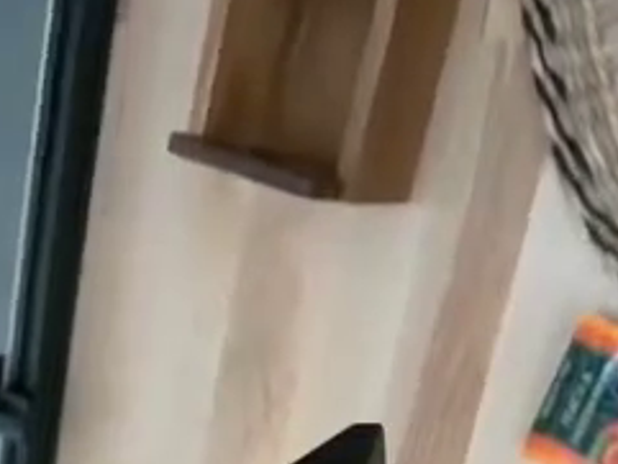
From the camera's point of view, which is nearer: pixel (591, 426) or pixel (208, 247)?

pixel (591, 426)

Guess how far pixel (244, 367) is from the lens. Use cm. Number only.

39.6

What's the camera depth reading for the wooden compartment tray near (334, 14) (cm)? Number only.

35.8

For my depth test, please say which of pixel (211, 414) and pixel (516, 326) is the farther object.

pixel (211, 414)

